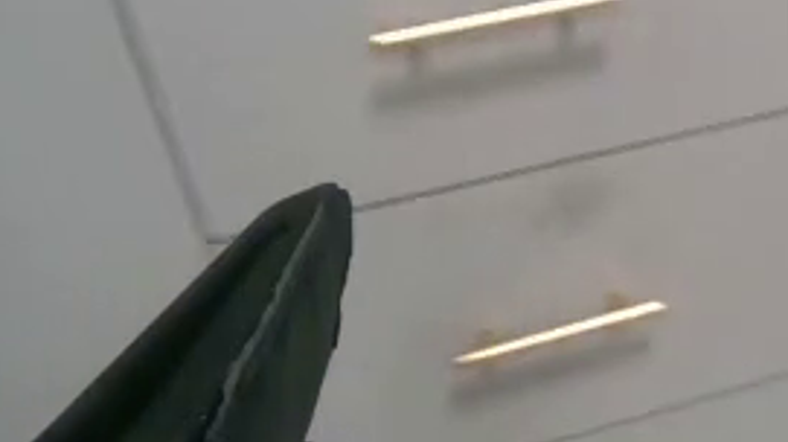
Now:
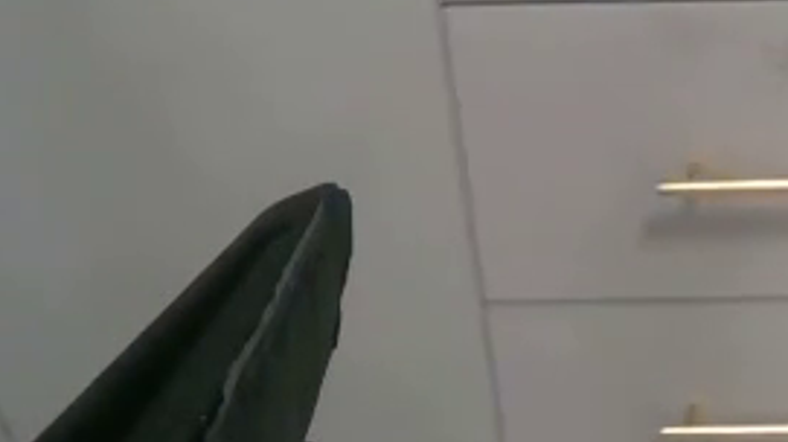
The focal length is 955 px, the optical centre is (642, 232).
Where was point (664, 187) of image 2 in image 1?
[461, 359]
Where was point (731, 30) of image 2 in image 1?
[486, 209]
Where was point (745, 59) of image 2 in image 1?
[505, 231]
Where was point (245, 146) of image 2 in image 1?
[29, 425]
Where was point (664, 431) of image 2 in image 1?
out of view
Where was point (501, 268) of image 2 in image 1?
out of view
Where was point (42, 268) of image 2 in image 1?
out of view
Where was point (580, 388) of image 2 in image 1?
out of view
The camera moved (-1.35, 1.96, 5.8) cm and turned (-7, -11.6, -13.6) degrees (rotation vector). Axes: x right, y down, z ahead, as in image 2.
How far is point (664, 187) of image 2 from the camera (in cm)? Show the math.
In image 1: (461, 359)
Lens distortion: small
With the camera's turn undone = (461, 359) rotated by (7, 11.6, 13.6) degrees = (645, 219)
Shift in y = 219 - 187 = 32 px
Pixels from centre = 219 - 232 = -13 px
Depth = (focal length · move down - pixels from centre · move ahead) / shift = (955 · 1.96 - (-13) · 5.8) / 32 = (1871.8 - (-75.4)) / 32 = 1947.2 / 32 = 60.9 cm
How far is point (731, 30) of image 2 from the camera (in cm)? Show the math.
In image 1: (486, 209)
Lens distortion: small
With the camera's turn undone = (486, 209) rotated by (7, 11.6, 13.6) degrees = (702, 80)
Shift in y = 80 - 30 = 50 px
Pixels from centre = 80 - 232 = -152 px
Depth = (focal length · move down - pixels from centre · move ahead) / shift = (955 · 1.96 - (-152) · 5.8) / 50 = (1871.8 - (-881.6)) / 50 = 2753.4 / 50 = 55.1 cm
